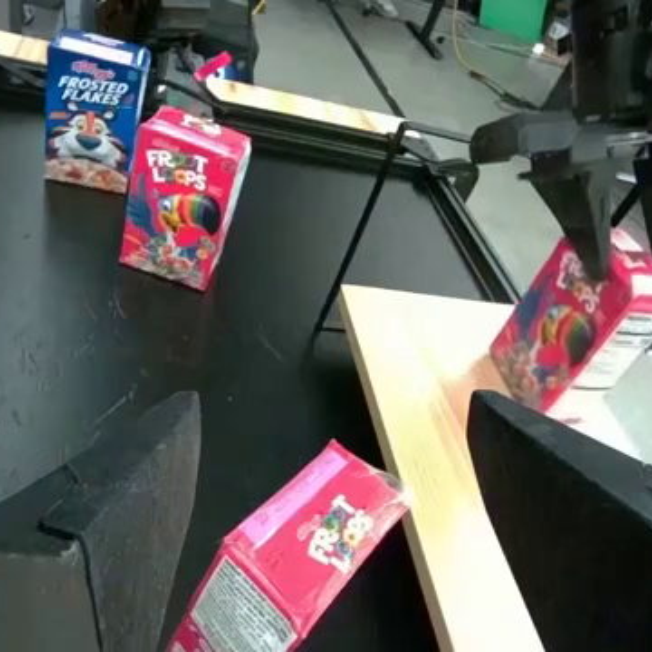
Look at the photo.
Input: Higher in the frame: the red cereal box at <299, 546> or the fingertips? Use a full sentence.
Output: The fingertips are higher in the frame.
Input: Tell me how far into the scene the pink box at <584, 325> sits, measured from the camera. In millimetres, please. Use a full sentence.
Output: The range from the camera to the pink box at <584, 325> is 382 mm.
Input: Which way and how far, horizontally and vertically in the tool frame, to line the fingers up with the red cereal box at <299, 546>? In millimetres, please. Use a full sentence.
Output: It's 9 mm left and 92 mm down in the gripper's frame.
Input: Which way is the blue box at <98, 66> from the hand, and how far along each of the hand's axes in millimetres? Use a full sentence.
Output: The move that takes the tool tip to the blue box at <98, 66>, in its own frame, is 165 mm left, 83 mm up and 407 mm forward.
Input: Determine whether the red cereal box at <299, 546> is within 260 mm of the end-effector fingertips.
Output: Yep
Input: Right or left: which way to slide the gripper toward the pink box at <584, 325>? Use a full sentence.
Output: To center on the pink box at <584, 325>, the arm must translate right.
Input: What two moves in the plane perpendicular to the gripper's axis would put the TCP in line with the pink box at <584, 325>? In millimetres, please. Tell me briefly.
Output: Move 177 mm right and 80 mm down.
